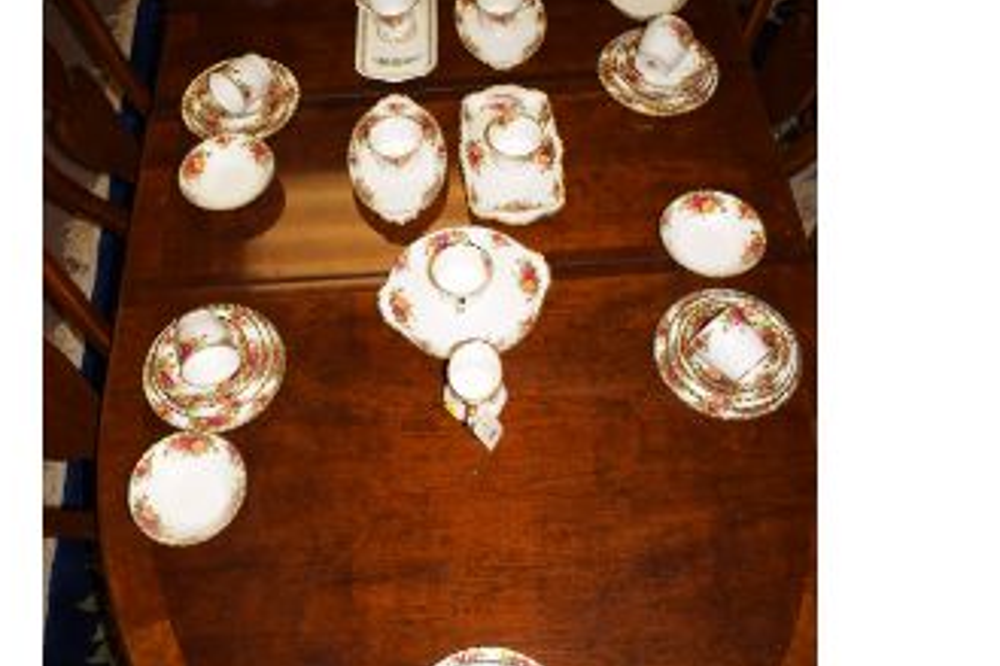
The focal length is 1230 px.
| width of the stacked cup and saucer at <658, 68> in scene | 0.21 m |
